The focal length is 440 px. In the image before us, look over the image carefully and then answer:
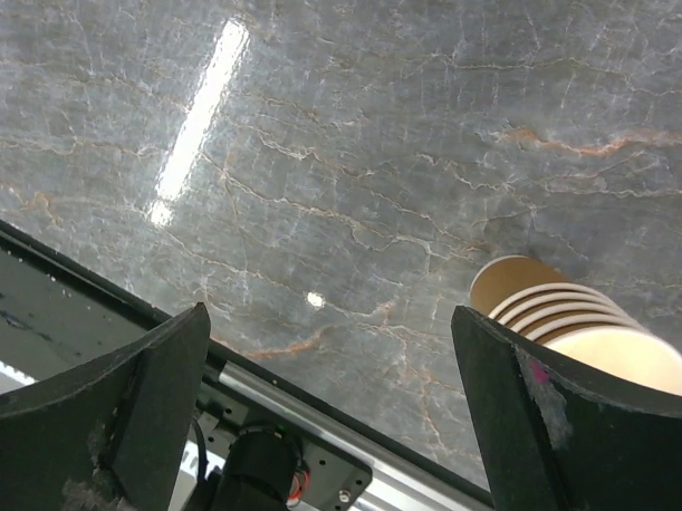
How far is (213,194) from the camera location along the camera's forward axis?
343 millimetres

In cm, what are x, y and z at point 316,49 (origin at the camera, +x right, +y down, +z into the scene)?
(-1.7, -14.3, 30.2)

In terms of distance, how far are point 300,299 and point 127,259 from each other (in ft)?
0.500

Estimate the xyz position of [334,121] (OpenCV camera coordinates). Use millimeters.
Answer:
(-5, -97, 316)

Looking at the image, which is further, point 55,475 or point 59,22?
point 59,22

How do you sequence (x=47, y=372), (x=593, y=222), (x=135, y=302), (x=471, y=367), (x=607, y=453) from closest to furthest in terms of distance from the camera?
(x=607, y=453) → (x=471, y=367) → (x=593, y=222) → (x=135, y=302) → (x=47, y=372)

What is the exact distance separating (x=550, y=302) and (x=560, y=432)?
0.546ft

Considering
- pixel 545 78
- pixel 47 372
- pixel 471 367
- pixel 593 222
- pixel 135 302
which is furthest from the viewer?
pixel 47 372

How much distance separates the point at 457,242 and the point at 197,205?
0.206 metres

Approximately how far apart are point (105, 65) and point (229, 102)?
0.097 metres

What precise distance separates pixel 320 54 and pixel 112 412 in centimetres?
27.8

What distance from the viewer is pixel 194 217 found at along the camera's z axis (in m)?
0.350

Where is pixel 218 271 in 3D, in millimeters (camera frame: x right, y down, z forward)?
(-103, 14, 364)

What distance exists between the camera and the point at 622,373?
0.654ft

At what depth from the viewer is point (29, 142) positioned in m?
0.344

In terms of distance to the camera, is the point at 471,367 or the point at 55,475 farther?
the point at 471,367

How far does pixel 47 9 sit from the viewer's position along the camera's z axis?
311mm

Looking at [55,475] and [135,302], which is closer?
[55,475]

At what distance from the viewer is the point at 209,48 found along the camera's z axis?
1.011 feet

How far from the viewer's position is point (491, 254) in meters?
0.336

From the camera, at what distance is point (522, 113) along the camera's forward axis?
0.302 meters

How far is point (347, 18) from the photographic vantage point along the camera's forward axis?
0.294 meters

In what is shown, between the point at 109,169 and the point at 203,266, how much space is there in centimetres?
10.6
